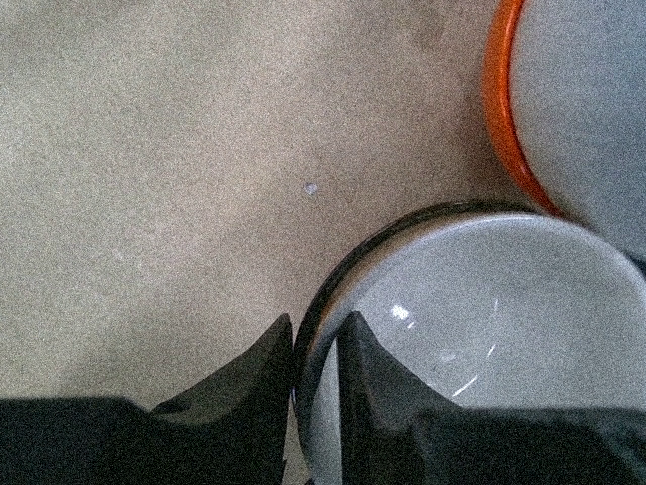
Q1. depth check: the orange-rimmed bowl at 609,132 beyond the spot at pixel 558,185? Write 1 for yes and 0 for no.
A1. 0

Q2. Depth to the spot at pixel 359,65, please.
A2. 173 mm

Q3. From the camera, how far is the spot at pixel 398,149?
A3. 183 mm

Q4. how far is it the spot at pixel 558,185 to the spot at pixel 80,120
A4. 166 mm

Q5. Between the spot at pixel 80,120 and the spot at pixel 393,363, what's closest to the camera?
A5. The spot at pixel 393,363

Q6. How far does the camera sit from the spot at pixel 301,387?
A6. 125 mm

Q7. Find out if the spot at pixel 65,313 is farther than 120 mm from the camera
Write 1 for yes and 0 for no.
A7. 1

